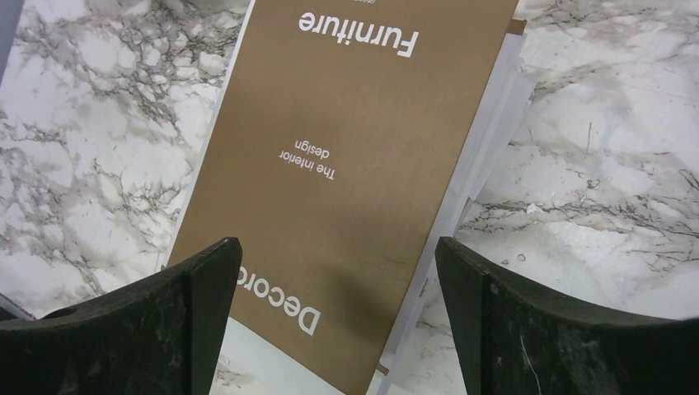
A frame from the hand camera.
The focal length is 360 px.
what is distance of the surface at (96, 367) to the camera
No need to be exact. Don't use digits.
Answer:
six centimetres
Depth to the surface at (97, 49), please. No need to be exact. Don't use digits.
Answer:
forty-five centimetres
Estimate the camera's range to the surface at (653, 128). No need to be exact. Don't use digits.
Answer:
twenty-four centimetres
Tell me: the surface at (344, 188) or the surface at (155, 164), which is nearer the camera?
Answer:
the surface at (344, 188)
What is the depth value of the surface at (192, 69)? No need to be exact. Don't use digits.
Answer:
thirty-nine centimetres
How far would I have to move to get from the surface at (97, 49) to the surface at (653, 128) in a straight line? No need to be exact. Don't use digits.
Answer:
fifty-nine centimetres
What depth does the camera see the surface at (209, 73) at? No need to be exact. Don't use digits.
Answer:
thirty-nine centimetres
